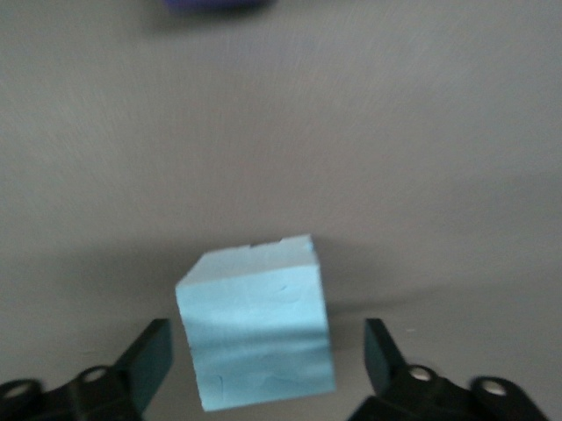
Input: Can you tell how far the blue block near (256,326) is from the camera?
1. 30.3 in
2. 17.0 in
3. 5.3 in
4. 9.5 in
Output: 3. 5.3 in
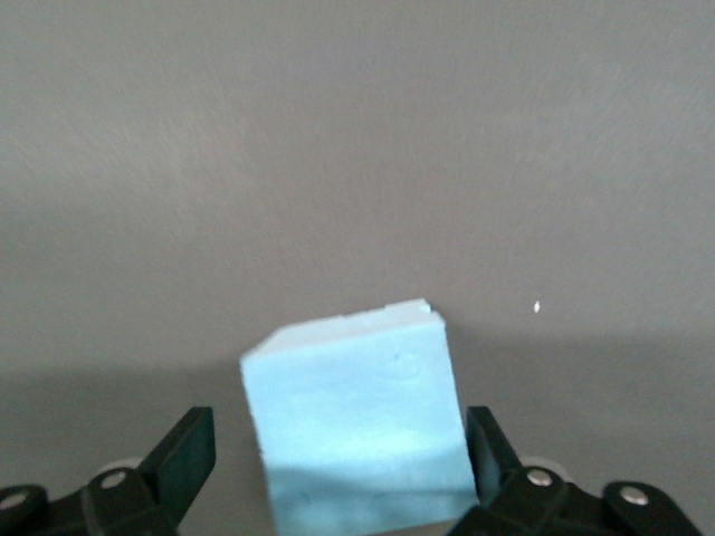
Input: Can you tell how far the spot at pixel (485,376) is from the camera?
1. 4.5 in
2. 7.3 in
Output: 2. 7.3 in
